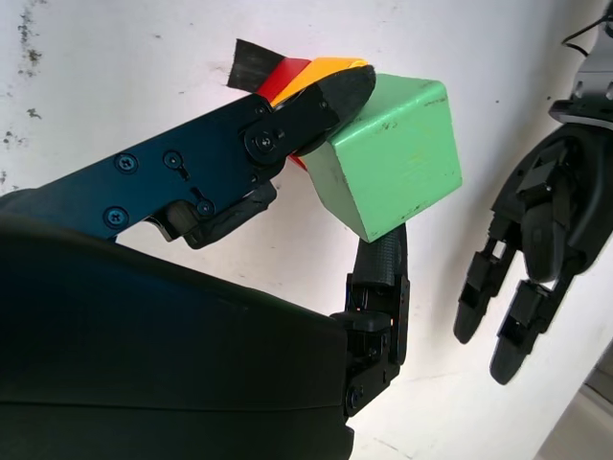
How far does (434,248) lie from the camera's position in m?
0.386

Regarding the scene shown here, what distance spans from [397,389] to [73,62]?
0.459 meters

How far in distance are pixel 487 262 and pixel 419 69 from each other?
6.37 inches

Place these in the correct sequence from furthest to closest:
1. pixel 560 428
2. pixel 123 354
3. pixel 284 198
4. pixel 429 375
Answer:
pixel 560 428 → pixel 429 375 → pixel 284 198 → pixel 123 354

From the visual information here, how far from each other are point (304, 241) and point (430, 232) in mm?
135

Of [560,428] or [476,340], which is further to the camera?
[560,428]

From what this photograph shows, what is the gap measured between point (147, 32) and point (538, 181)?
25.8 cm

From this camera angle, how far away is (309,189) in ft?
0.990

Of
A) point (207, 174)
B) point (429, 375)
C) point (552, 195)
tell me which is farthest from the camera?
point (429, 375)

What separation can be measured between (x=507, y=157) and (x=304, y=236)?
21.8cm

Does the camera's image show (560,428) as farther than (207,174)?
Yes

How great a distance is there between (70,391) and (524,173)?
0.324m

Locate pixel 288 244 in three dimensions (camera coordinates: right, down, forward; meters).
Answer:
(-0.022, 0.012, 0.317)

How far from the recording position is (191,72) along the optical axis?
0.769 feet

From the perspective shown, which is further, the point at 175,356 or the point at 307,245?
the point at 307,245

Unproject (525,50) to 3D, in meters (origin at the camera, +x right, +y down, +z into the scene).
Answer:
(0.182, -0.156, 0.321)

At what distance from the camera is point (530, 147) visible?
37.3 centimetres

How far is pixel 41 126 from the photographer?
0.710 feet

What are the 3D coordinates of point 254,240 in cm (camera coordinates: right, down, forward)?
(-4.8, 0.7, 30.2)

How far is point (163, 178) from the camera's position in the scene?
3.05 inches

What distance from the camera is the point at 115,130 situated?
232 mm

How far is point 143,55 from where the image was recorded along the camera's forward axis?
0.221 m

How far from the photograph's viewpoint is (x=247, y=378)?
69 millimetres
